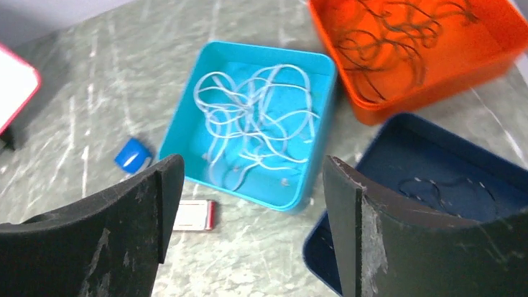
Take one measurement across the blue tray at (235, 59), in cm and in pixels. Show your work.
True size ≈ 19.3 cm
Edge pixels: (227, 193), (277, 48)
Apparent size = √((277 − 227)² + (193 − 48)²) = 153 px
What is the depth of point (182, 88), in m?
0.480
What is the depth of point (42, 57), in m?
0.611
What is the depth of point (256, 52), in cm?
40.8
